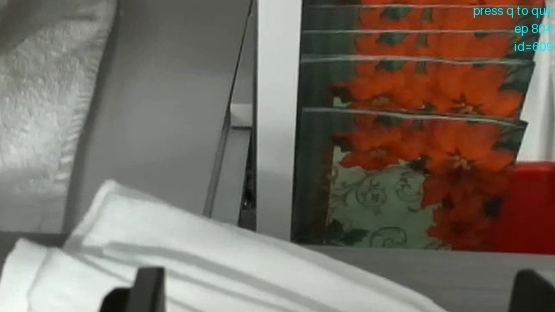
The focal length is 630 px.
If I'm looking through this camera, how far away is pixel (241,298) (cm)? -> about 21.9 cm
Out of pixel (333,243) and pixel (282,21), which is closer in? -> pixel (282,21)
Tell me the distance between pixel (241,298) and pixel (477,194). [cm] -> about 22.0 cm
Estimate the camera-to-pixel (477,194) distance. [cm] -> about 39.4 cm
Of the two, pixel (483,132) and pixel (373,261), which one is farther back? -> pixel (483,132)
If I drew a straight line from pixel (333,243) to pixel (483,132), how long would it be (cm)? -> about 11.5 cm
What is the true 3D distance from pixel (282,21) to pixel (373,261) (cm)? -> about 10.2 cm
